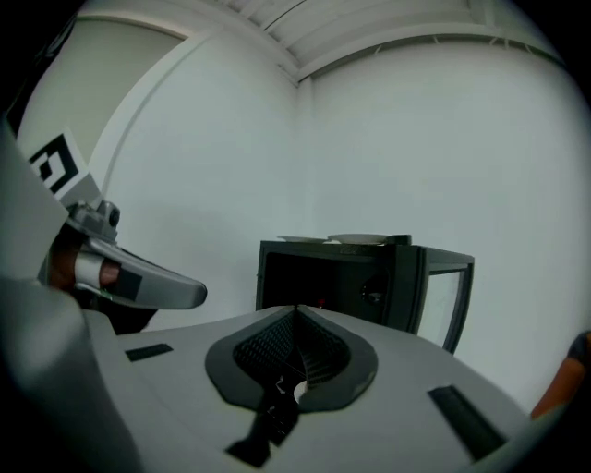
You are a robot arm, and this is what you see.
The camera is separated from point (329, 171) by 754 mm.
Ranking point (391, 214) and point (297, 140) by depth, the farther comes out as point (297, 140).
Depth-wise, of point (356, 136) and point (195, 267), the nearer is point (195, 267).
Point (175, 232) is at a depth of 454 mm.
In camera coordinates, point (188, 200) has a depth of 488 mm.
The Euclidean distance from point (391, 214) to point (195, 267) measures 870 mm.
